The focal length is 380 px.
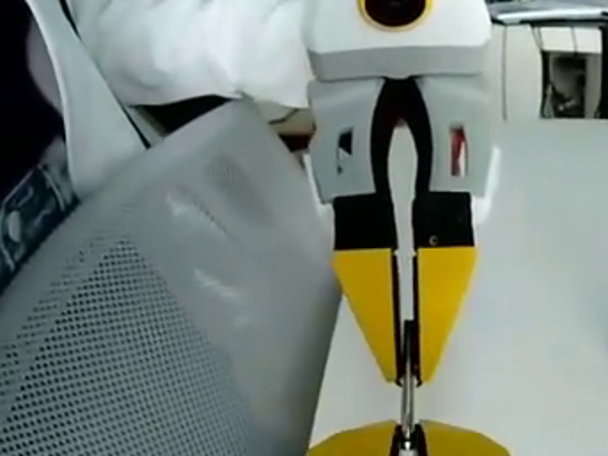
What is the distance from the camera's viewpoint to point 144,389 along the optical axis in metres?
0.191

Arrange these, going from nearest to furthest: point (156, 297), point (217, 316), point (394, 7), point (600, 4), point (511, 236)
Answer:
point (394, 7) → point (156, 297) → point (217, 316) → point (511, 236) → point (600, 4)

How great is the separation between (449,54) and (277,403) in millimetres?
234

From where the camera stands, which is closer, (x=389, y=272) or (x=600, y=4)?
(x=389, y=272)

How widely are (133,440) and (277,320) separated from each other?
0.458ft

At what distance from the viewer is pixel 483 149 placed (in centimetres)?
13.1

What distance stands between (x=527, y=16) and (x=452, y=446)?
0.622m

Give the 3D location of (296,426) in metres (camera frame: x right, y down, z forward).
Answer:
(-0.010, 0.138, 0.241)

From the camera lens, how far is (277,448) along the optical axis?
223 mm

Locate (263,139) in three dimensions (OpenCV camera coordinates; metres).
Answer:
(-0.036, -0.074, 0.312)

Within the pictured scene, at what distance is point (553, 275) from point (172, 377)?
275 millimetres

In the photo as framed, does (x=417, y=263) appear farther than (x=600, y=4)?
No

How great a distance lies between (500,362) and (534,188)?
0.218 metres

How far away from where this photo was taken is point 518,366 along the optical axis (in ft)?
0.626

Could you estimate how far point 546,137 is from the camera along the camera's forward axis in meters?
0.418

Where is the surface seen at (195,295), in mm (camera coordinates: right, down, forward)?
(-73, 43, 242)

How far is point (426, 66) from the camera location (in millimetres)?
141

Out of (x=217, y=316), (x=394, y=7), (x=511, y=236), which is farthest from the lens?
(x=511, y=236)

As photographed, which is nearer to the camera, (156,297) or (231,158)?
(156,297)

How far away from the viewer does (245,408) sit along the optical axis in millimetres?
228

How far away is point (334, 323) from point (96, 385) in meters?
0.192

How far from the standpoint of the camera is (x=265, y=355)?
258 millimetres

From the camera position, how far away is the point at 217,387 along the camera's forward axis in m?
0.224
